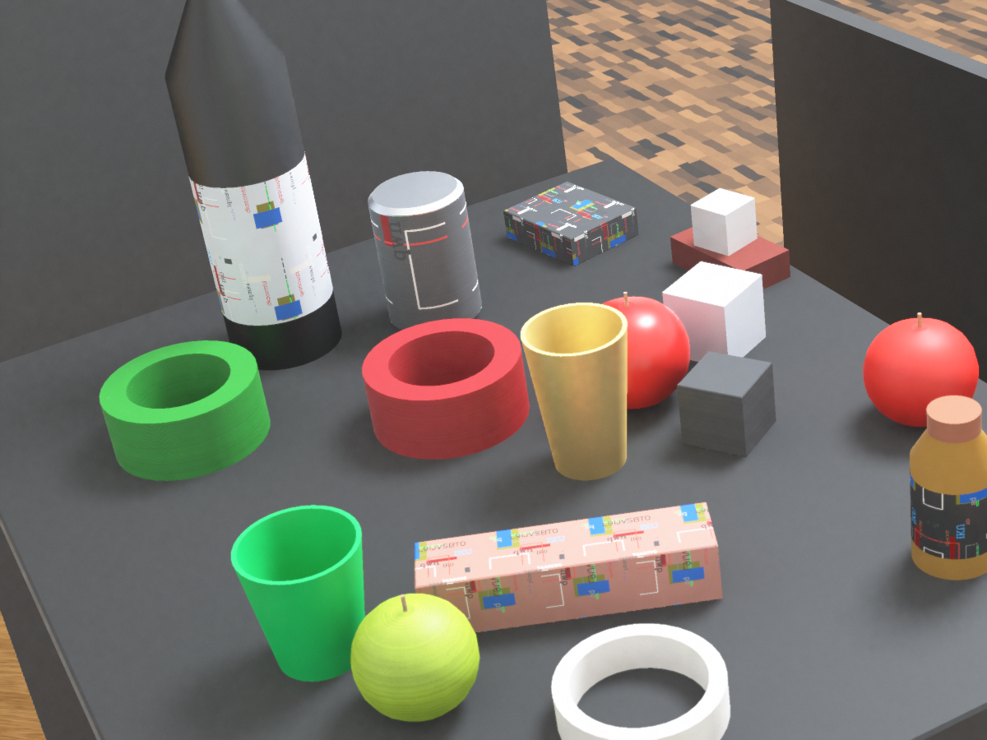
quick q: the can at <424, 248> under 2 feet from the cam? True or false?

False.

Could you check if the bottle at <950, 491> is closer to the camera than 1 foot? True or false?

False.

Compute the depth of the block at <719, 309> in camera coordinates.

The camera is 4 feet from the block at <719, 309>.

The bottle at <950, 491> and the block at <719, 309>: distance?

The distance is about 1 foot.

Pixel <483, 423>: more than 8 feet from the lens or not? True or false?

False.

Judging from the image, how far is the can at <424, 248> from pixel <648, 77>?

10 feet or so.

